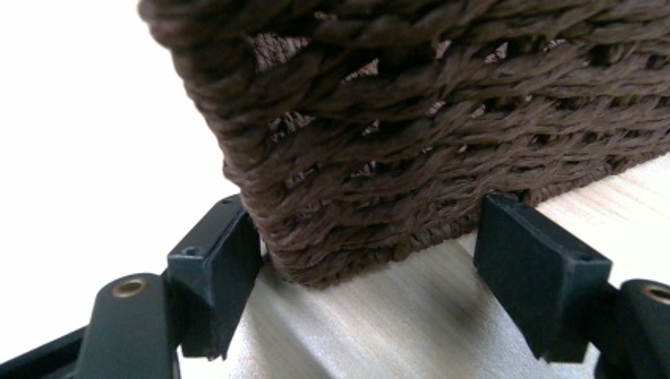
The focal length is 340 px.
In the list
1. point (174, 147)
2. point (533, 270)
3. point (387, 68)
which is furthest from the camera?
point (174, 147)

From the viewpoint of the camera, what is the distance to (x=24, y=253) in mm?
108

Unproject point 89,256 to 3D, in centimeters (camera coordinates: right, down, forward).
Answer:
(-7.8, 2.1, 10.8)

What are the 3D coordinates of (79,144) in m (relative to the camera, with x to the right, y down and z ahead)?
(-0.097, -0.017, 0.130)

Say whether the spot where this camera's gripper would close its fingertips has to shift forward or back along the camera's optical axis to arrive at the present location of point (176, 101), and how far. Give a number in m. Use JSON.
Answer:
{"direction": "forward", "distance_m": 0.028}

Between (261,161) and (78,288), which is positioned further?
(78,288)

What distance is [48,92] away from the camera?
0.144 metres

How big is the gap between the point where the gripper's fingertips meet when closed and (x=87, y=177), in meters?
0.098

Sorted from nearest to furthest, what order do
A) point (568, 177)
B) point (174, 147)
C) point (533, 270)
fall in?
point (533, 270), point (568, 177), point (174, 147)

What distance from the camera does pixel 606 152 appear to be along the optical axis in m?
0.089

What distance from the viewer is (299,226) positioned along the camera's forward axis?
0.223 feet

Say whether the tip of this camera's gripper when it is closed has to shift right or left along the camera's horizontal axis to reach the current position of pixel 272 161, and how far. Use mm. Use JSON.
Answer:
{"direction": "left", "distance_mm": 18}

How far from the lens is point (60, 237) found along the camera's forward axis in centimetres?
11.1

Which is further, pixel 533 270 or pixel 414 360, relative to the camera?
pixel 414 360

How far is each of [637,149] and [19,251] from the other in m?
0.188

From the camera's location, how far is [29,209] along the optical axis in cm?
11.6

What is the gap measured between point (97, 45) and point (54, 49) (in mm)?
19

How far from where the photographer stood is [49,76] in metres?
0.149

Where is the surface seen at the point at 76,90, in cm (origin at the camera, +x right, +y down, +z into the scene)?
(-10.9, -4.2, 14.4)

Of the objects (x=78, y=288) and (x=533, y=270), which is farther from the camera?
(x=78, y=288)

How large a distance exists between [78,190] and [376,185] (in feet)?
0.369

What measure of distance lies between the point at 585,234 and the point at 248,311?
100 mm

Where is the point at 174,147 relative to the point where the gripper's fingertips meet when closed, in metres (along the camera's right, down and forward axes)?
(-0.069, -0.022, 0.017)

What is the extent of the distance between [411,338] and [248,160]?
0.076 meters

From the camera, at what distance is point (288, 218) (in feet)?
0.219

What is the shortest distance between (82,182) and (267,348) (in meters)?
0.088

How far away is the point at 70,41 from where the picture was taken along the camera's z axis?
0.530 ft
